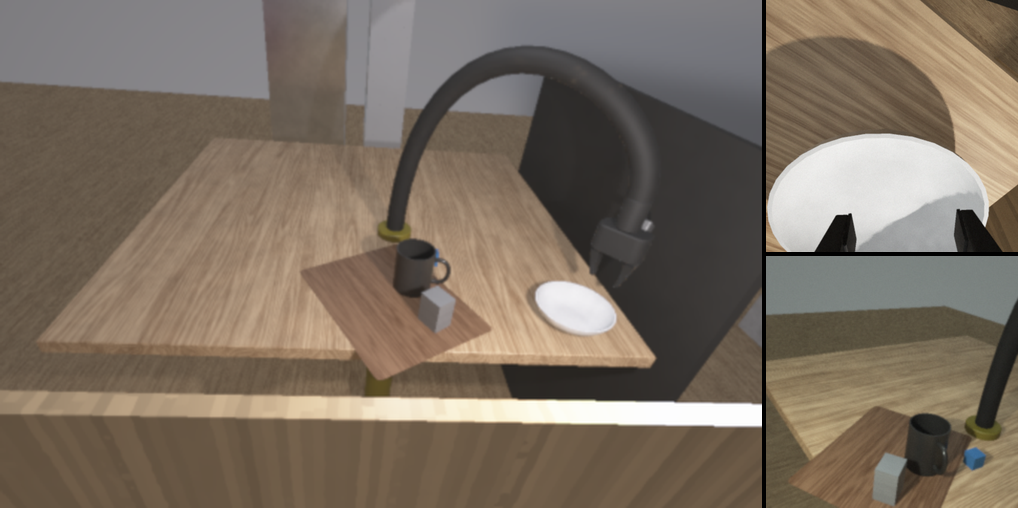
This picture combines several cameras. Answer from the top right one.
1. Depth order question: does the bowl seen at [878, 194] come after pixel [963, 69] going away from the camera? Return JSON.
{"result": true}
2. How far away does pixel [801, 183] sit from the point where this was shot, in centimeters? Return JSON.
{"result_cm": 19.7}
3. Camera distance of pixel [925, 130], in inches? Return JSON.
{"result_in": 7.7}
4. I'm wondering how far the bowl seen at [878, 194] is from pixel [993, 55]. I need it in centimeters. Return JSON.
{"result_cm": 92.3}
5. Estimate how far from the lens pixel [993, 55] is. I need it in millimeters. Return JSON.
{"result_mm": 991}
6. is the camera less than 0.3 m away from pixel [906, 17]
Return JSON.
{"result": true}
